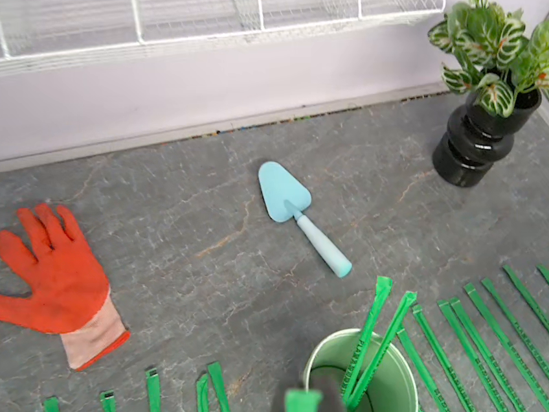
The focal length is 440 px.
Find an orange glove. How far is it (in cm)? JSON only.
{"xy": [67, 308], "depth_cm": 54.1}
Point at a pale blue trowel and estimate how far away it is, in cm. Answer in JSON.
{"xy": [287, 197], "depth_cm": 67.2}
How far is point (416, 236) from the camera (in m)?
0.675
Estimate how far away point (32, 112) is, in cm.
62.2
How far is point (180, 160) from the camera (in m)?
0.695
